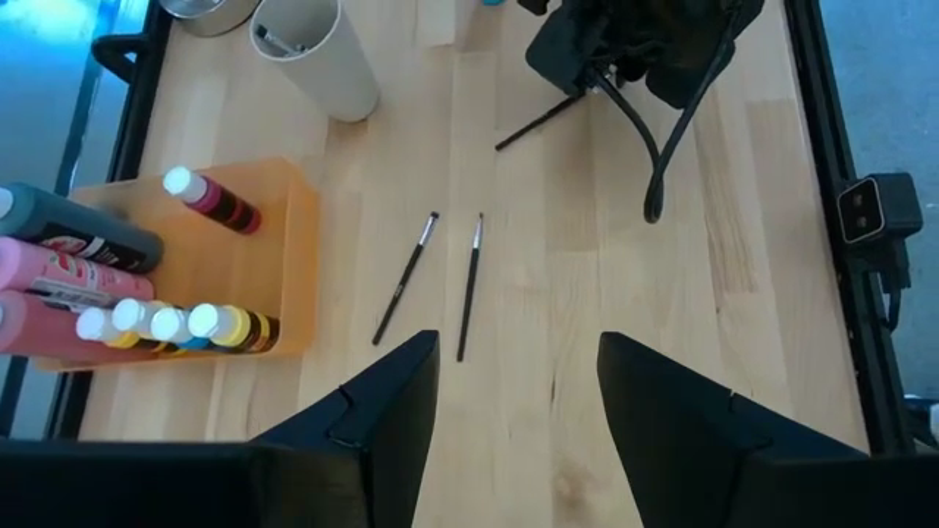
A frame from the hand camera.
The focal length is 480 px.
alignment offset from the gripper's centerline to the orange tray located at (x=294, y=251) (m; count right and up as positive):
(-0.17, -0.08)
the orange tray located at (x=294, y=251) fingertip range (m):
0.36
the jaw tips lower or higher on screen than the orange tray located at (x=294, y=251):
lower
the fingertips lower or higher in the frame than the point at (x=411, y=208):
lower
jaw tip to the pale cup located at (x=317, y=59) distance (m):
0.38
